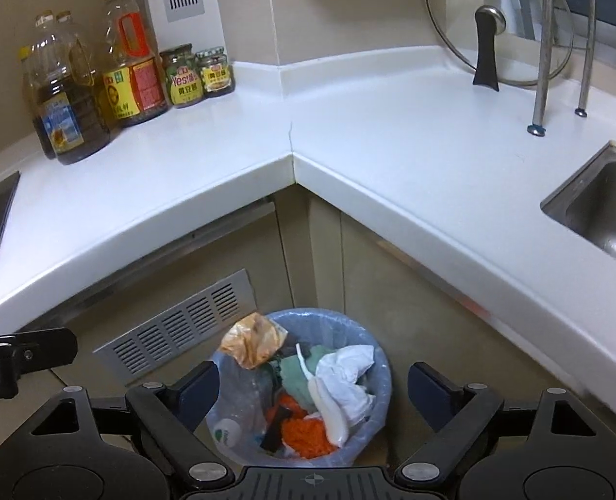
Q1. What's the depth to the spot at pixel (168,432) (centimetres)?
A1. ~6.6cm

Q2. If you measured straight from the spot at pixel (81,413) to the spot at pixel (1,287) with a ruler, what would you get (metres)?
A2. ~0.335m

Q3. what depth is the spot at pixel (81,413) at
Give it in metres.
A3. ~0.065m

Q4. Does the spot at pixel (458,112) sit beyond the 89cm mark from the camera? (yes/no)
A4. no

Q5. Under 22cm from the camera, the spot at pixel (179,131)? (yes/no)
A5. no

